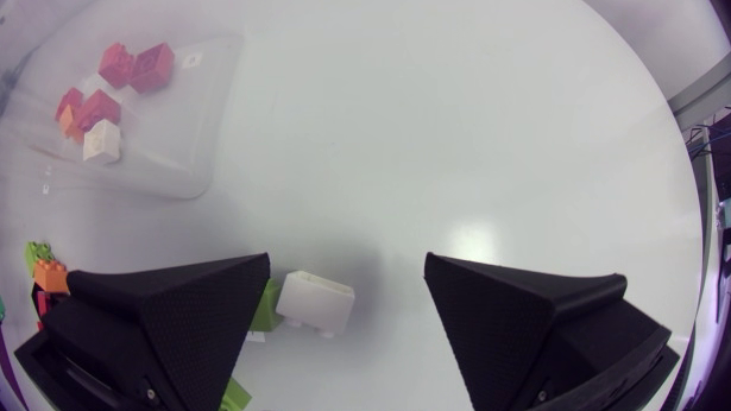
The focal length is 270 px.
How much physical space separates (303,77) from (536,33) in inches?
9.46

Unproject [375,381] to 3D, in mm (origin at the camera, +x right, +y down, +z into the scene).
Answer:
(7, 104, 134)

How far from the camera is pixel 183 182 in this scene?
146mm

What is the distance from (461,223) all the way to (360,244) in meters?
0.06

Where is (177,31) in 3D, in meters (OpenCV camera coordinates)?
(-0.173, -0.160, 0.166)

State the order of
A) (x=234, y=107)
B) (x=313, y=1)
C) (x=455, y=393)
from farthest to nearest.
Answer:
(x=313, y=1), (x=234, y=107), (x=455, y=393)

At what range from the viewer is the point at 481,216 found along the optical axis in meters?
0.16

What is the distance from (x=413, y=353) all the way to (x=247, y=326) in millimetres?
98

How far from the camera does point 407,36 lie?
177mm

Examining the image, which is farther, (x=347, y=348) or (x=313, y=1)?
(x=313, y=1)

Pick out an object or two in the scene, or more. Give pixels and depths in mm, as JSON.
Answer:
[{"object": "white brick", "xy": [316, 302], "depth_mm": 112}]

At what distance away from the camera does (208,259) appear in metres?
0.14

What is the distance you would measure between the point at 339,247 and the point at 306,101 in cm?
9.4

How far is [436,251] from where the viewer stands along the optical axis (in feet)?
0.49

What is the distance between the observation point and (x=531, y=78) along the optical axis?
181mm

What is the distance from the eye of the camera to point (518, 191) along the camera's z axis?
0.527ft

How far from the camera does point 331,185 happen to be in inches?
6.02
